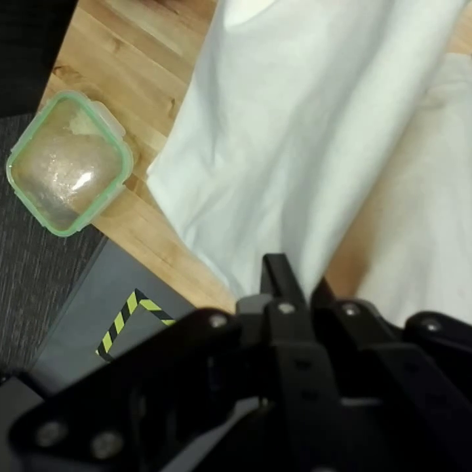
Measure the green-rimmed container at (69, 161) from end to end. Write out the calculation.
Physical size ≈ 16.1 cm
Edges: (29, 123), (110, 201)
Size in the image = sqrt((110 - 29)^2 + (201 - 123)^2) = 112 px
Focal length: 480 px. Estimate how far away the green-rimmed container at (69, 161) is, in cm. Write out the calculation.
Depth = focal length * physical size / size in the image = 480 * 16.1 / 112 = 69.0 cm
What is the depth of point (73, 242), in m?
2.164
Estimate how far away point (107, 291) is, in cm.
218.3
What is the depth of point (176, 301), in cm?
205.0
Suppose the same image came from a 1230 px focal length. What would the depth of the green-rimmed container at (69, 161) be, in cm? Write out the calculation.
Depth = focal length * physical size / size in the image = 1230 * 16.1 / 112 = 176.8 cm
